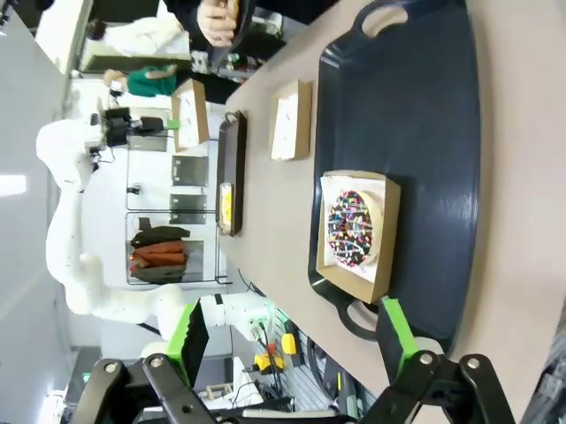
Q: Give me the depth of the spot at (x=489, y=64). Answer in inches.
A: It's about 9.1 inches away.
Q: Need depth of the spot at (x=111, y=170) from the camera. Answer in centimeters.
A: Roughly 362.0 centimeters from the viewpoint.
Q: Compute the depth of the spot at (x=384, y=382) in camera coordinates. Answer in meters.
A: I'd say 0.369 meters.
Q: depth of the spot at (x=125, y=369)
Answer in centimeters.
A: About 8.8 centimeters.
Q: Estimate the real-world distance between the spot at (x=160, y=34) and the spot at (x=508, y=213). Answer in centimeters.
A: approx 227.1 centimeters
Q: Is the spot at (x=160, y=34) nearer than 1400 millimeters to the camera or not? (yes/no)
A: no
